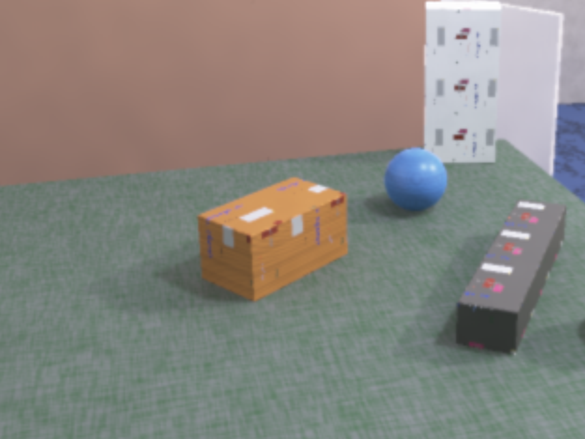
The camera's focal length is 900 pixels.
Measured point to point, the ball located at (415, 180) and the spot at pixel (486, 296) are 237 mm apart.
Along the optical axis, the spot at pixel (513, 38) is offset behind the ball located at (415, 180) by 1338 mm.
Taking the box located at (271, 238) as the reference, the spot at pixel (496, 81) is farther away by 252 mm.
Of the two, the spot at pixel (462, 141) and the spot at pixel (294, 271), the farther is the spot at pixel (462, 141).
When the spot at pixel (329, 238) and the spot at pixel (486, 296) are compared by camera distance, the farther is the spot at pixel (329, 238).
